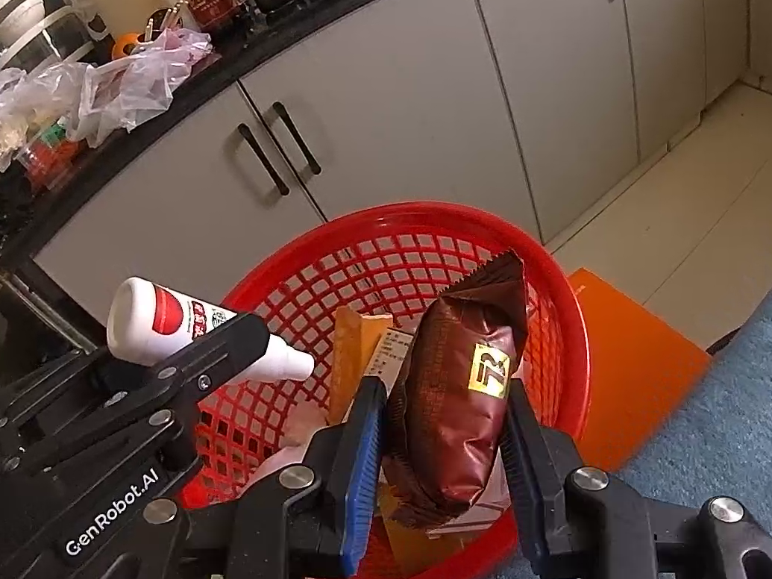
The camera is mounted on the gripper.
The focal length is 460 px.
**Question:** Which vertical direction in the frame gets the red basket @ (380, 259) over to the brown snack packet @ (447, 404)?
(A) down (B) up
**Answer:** A

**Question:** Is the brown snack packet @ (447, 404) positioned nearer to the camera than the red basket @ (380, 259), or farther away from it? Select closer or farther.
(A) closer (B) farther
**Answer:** A

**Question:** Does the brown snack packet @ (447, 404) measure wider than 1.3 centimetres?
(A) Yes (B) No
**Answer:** A

